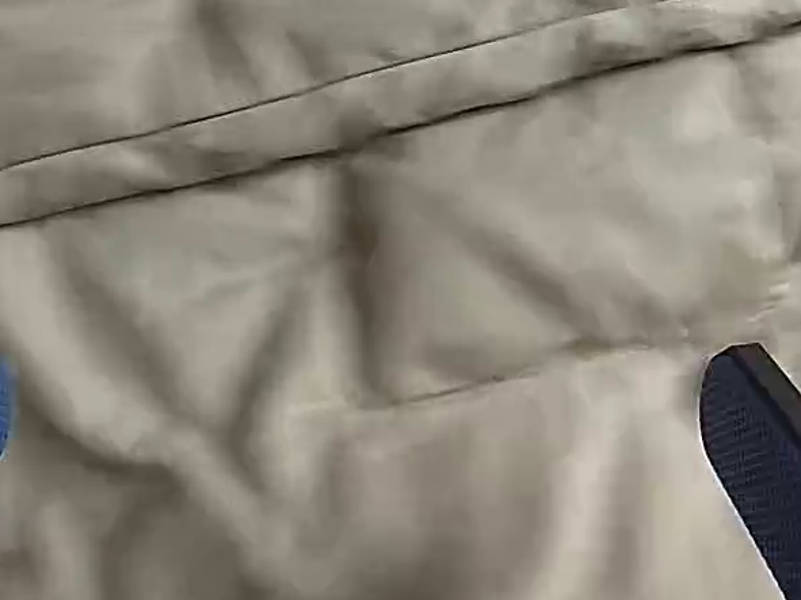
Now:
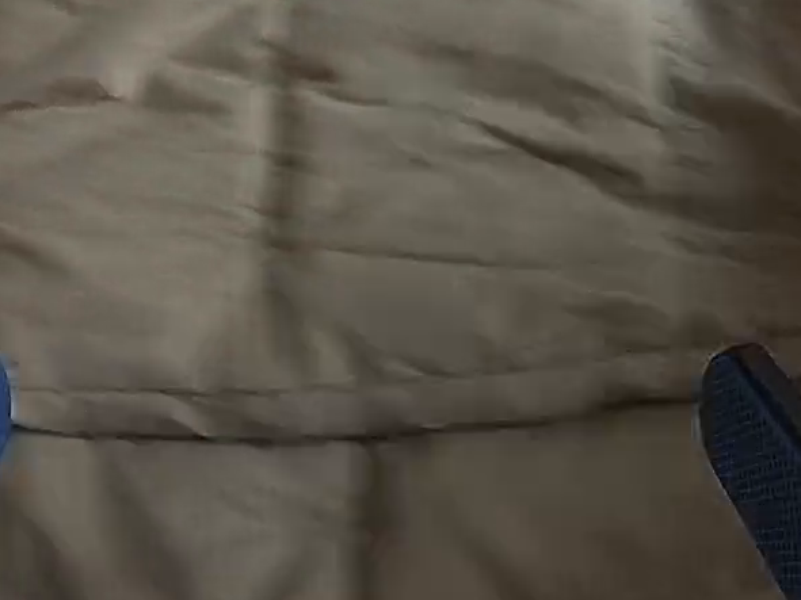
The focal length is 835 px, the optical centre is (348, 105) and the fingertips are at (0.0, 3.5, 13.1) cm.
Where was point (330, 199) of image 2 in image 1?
out of view
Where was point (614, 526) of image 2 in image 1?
[629, 196]
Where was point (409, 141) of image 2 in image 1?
out of view
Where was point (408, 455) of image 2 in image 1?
[384, 161]
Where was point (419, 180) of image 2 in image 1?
out of view
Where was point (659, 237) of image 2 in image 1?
out of view
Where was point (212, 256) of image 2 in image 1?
out of view
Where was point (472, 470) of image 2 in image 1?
[457, 163]
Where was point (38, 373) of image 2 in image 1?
out of view
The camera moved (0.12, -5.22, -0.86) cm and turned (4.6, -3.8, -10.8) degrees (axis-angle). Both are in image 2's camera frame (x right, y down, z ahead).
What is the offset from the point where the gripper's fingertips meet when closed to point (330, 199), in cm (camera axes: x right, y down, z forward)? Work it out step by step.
Same point in image 1: out of view, so can't triangulate
Estimated depth ≈ 19.3 cm
Right of the camera = (x - centre x) × depth / focal length = (330 - 348) × 19.3 / 835 = -0.4 cm
Down from the camera = (y - centre y) × depth / focal length = (199 - 105) × 19.3 / 835 = 2.2 cm
Offset = (right, down, depth) - fingertips = (-0.4, 2.2, 19.3) - (0.0, 3.5, 13.1) = (-0.4, -1.3, 6.2) cm
Between the fingers? no
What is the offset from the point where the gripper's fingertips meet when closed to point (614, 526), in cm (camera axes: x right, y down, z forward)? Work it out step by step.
Same point in image 1: (629, 196)
Lens distortion: too large to triangulate
Estimated depth ≈ 16.4 cm
Right of the camera ≈ 6.0 cm
Down from the camera ≈ 9.5 cm
Offset = (right, down, depth) - fingertips = (6.0, 9.5, 16.4) - (0.0, 3.5, 13.1) = (6.0, 6.0, 3.3) cm
Between the fingers? no
